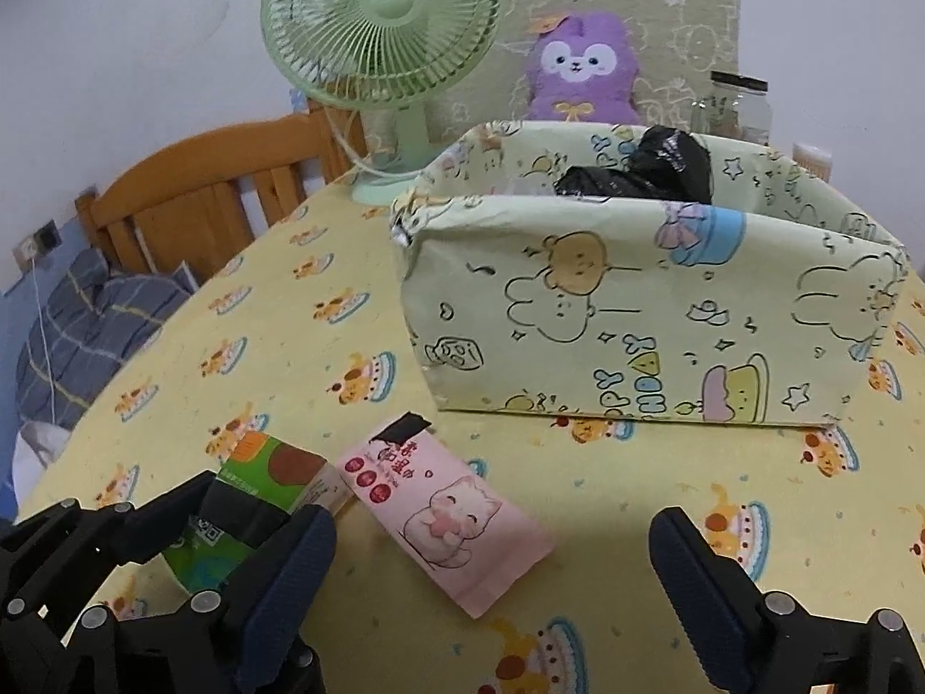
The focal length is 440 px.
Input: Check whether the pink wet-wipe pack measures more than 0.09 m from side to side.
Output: no
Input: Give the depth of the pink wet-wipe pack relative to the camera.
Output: That's 0.143 m.
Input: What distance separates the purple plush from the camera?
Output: 0.394 m.
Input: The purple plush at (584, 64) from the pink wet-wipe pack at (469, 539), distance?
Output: Estimated: 0.510 m.
